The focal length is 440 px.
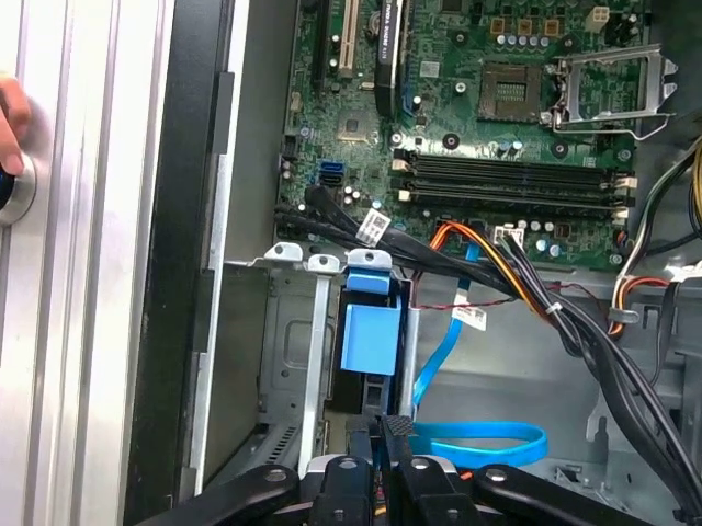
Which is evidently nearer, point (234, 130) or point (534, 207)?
point (234, 130)

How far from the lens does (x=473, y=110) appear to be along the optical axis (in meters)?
0.31

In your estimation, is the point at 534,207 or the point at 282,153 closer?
the point at 534,207

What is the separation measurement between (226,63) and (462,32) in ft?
0.69

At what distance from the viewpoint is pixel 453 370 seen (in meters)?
0.32

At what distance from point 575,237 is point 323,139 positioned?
190 millimetres

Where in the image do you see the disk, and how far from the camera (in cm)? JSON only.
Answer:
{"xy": [372, 334], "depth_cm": 16.9}

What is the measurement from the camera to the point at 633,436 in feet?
0.64

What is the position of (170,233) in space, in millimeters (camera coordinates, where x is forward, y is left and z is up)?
(161, 66, 13)

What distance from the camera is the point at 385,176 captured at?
0.31 m

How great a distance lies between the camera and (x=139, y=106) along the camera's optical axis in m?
0.35

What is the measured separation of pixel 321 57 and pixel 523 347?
0.844 feet

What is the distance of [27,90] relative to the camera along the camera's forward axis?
360 mm

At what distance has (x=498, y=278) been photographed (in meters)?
0.26

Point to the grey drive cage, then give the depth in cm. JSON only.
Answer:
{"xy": [287, 330], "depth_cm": 33.0}

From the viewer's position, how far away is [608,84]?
0.30 m

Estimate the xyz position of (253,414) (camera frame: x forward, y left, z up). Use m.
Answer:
(0.311, 0.068, -0.105)

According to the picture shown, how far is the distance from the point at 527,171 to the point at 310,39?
0.18m

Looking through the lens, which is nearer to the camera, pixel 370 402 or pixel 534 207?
pixel 370 402
